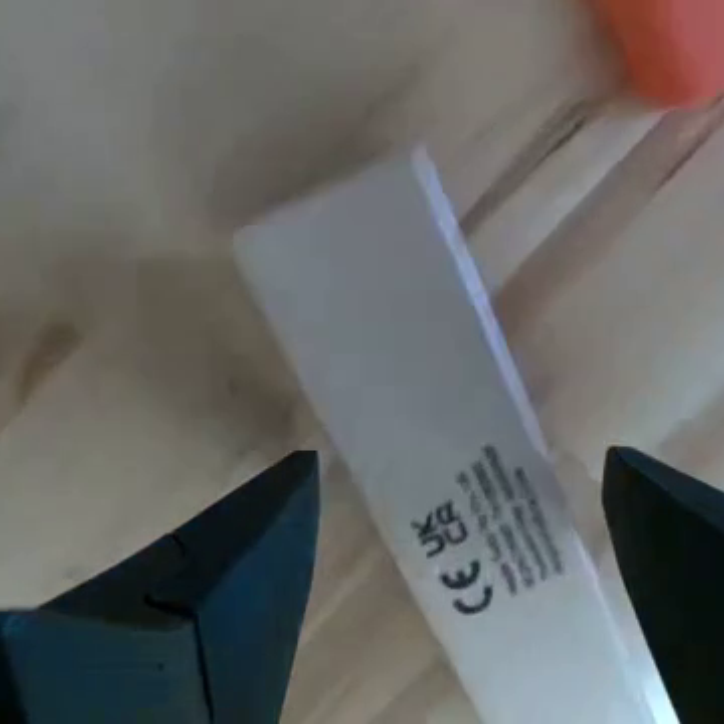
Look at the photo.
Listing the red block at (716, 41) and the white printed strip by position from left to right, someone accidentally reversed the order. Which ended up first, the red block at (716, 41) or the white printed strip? the red block
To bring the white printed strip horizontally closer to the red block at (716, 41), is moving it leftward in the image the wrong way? yes
